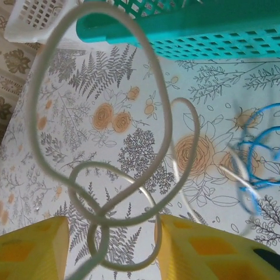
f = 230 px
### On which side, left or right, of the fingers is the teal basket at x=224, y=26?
right

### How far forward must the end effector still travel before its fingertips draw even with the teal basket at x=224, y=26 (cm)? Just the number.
5.1

